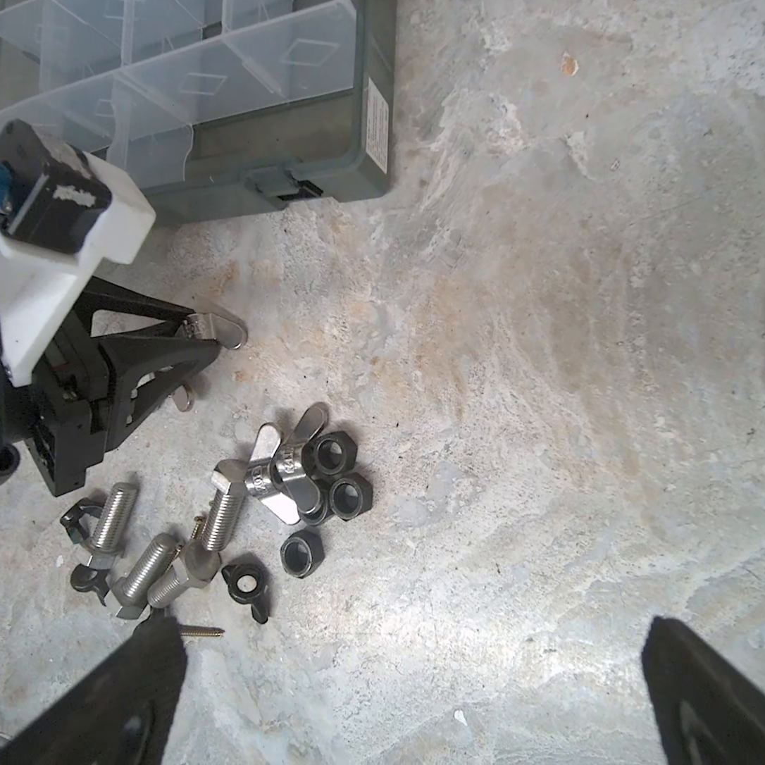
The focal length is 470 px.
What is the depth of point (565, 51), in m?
0.23
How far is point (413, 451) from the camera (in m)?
0.25
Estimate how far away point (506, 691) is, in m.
0.23
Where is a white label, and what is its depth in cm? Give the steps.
Position in the image: (375, 106)
Opposite edges: (377, 88), (377, 164)
Apparent size = 164 - 88 = 76 px
Actual size ≈ 3.6 cm
Distance from the camera = focal length × actual size / apparent size = 470 × 3.6 / 76 = 22.3 cm
